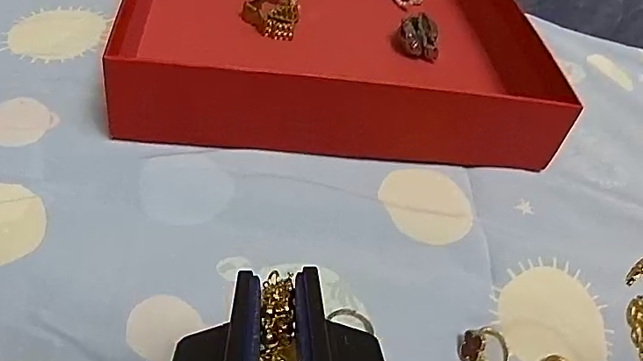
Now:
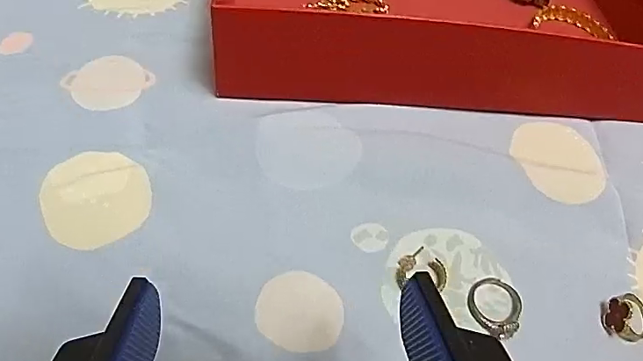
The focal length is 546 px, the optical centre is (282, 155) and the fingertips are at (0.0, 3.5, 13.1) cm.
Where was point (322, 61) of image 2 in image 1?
[201, 111]
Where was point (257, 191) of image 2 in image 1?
[137, 223]
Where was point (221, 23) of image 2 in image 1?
[113, 74]
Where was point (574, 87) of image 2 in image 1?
[449, 136]
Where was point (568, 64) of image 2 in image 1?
[444, 115]
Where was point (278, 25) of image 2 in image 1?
[166, 76]
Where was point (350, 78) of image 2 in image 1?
[233, 126]
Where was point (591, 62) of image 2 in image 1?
[467, 113]
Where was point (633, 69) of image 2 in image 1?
[510, 119]
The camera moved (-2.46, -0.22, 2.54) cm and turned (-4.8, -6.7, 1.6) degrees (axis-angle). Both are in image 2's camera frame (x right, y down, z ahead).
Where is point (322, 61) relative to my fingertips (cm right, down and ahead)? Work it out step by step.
In image 1: (201, 111)
Lens distortion: small
Without the rotation = (201, 111) rotated by (4.8, 6.7, -1.6) degrees = (263, 67)
Shift in x = 263 - 322 = -59 px
Pixels from centre = 263 - 282 = -19 px
Depth = (focal length · move right - pixels from centre · move ahead) / shift = (546 · (-2.46) - (-19) · 2.54) / (-59) = (-1343.16 - (-48.26)) / (-59) = -1294.9 / (-59) = 21.9 cm
Right of the camera = (x - centre x) · depth / focal length = (322 - 282) · 21.9 / 546 = 1.6 cm
Down from the camera = (y - centre y) · depth / focal length = (61 - 155) · 21.9 / 546 = -3.8 cm
From the fingertips = (right, down, depth) - fingertips = (1.6, -3.8, 21.9) - (0.0, 3.5, 13.1) = (1.6, -7.3, 8.8) cm
Would closing now pinch that exact spot? no
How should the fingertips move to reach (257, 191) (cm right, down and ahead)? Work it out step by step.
In image 1: (137, 223)
Lens distortion: too large to triangulate
Estimated depth ≈ 20.7 cm
Right of the camera = (x - centre x) · depth / focal length = (257 - 282) · 20.7 / 546 = -0.9 cm
Down from the camera = (y - centre y) · depth / focal length = (191 - 155) · 20.7 / 546 = 1.4 cm
From the fingertips = (right, down, depth) - fingertips = (-0.9, 1.4, 20.7) - (0.0, 3.5, 13.1) = (-0.9, -2.1, 7.6) cm
Would closing now pinch that exact spot? no
